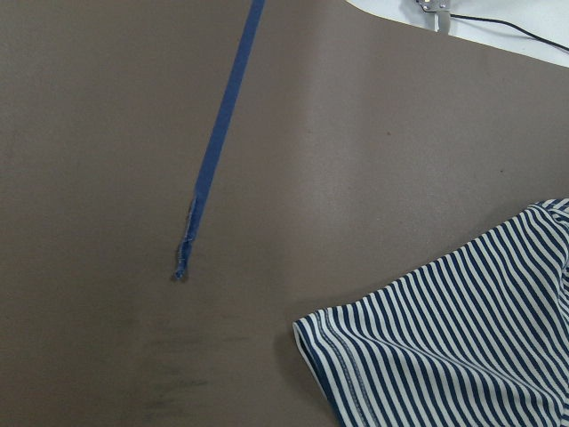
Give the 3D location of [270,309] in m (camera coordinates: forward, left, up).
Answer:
(0.251, 0.009, -0.056)

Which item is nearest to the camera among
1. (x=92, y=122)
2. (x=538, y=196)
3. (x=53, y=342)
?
(x=53, y=342)

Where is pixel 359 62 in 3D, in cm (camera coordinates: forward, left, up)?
(33.3, -6.0, 12.3)

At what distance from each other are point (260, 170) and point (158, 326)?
0.120 m

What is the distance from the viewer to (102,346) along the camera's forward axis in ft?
0.754

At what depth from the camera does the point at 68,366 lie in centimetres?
22.4

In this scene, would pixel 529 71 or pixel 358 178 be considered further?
pixel 529 71

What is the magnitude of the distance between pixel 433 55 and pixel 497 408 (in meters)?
0.269

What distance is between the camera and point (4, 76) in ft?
0.936

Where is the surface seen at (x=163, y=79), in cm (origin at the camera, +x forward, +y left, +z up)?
(30.1, 8.9, 9.9)

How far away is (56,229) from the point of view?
251 mm

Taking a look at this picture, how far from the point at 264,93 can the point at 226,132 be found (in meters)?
0.045

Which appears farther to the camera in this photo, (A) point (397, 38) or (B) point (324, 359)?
(A) point (397, 38)

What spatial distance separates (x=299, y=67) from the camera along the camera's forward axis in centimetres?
32.2

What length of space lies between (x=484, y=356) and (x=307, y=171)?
165mm

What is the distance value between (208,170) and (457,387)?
205 mm

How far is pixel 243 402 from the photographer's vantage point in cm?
22.9

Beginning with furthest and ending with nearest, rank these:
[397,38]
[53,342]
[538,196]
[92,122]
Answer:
1. [397,38]
2. [538,196]
3. [92,122]
4. [53,342]

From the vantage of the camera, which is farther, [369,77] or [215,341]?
[369,77]

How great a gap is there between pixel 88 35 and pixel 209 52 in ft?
0.294

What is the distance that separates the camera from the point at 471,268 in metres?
0.278

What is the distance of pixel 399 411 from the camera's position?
236 mm

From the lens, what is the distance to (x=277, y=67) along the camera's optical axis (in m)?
0.320
